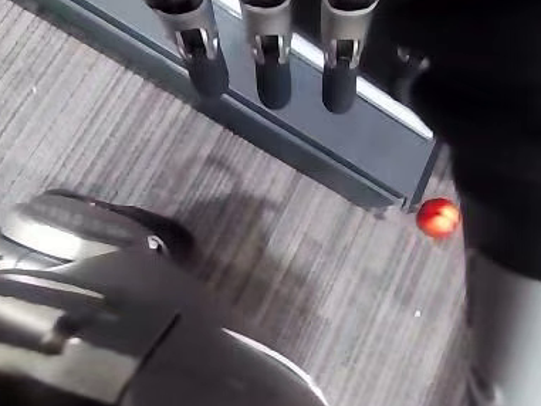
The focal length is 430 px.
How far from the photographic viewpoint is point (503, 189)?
0.072 m

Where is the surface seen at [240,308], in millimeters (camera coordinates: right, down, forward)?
(-37, 141, 583)

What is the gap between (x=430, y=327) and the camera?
0.633 metres

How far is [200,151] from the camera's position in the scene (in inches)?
23.30

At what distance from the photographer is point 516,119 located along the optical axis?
63 mm

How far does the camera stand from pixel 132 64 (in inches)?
22.48

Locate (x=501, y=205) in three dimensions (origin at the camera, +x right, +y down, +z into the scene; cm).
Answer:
(4.3, 0.0, 7.5)

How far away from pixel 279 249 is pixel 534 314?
0.519 m

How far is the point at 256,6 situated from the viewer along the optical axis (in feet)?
0.437

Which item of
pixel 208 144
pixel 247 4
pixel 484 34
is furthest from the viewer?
pixel 208 144

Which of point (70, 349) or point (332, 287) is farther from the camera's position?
point (332, 287)

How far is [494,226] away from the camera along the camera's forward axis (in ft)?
0.260

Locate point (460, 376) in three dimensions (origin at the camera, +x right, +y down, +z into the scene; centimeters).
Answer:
(29.4, 26.9, 63.5)

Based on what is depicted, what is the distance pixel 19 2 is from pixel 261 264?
43.9cm

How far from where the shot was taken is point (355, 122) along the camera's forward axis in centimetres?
47.2

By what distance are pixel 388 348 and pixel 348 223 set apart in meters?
0.193

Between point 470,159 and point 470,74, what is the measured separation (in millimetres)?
16

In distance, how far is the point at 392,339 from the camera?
618mm

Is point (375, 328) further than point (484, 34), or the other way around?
point (375, 328)

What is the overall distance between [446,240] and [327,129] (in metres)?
0.317

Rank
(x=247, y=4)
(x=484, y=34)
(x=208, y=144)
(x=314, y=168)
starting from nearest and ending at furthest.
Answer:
1. (x=484, y=34)
2. (x=247, y=4)
3. (x=314, y=168)
4. (x=208, y=144)

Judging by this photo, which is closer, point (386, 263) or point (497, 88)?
point (497, 88)

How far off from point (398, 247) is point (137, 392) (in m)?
0.527
